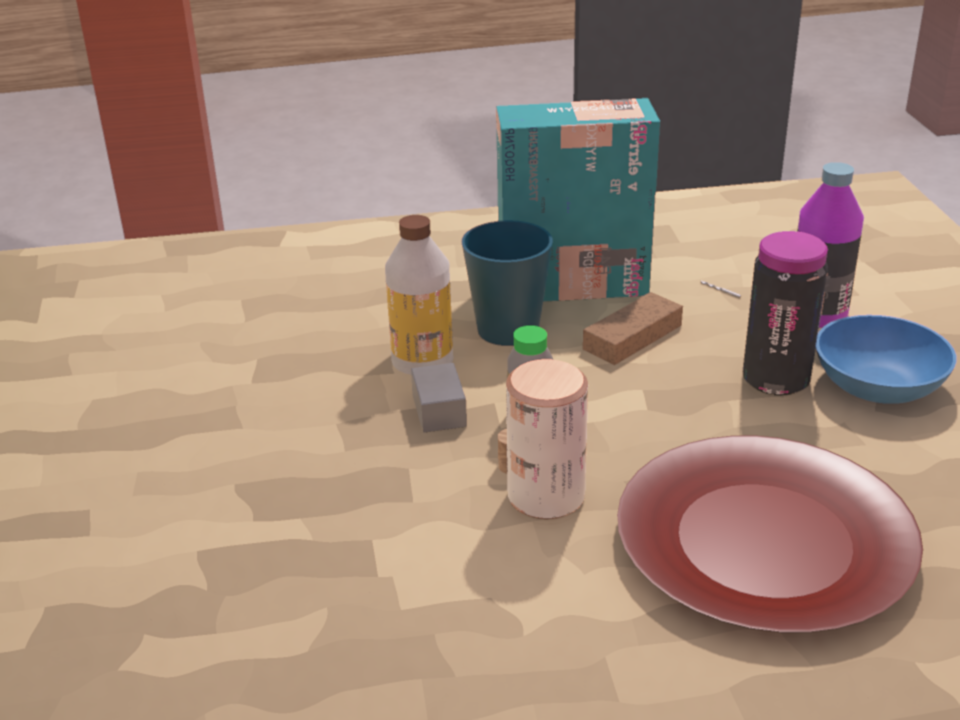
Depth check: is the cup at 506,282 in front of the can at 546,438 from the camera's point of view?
Nope
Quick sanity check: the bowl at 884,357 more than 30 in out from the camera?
Yep
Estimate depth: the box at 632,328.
48.2 in
